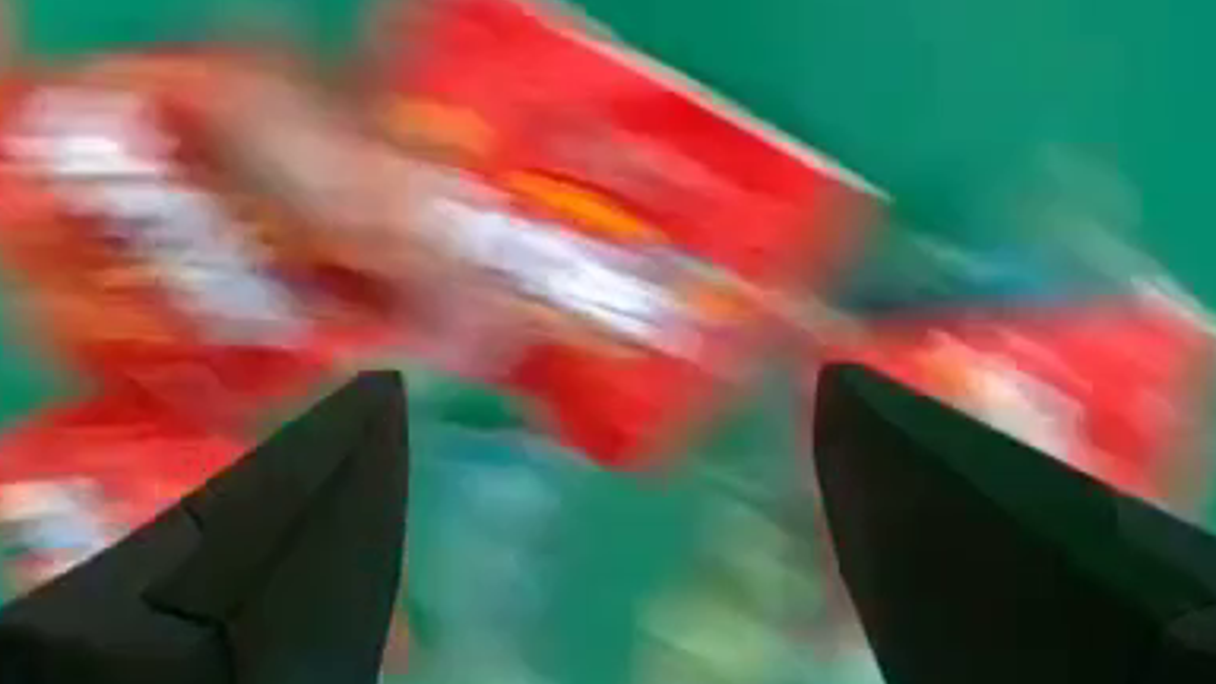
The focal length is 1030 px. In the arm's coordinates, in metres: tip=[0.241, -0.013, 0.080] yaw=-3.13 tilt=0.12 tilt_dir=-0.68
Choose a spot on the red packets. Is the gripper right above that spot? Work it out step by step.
Red packets: at (574, 210)
Going straight down, the gripper lands at: (607, 239)
Offset right in the picture ≈ -0.006 m
Offset up in the picture ≈ 0.005 m
Picture right, in the arm's axes = (cos(yaw), sin(yaw)) = (cos(-3.13), sin(-3.13)) = (-1.000, -0.012)
Picture up, in the arm's axes = (-sin(yaw), cos(yaw)) = (0.012, -1.000)
Move = offset right × picture right + offset up × picture up = -0.006 × (-1.000, -0.012) + 0.005 × (0.012, -1.000) = (0.006, -0.005) m
Goal = tip + move = (0.241, -0.013) + (0.006, -0.005) = (0.247, -0.018) m
Length of the move = √(0.006² + (-0.005)²) = 0.008 m
Lined up (within 0.02 m)? 0.008 < 0.02, so yes
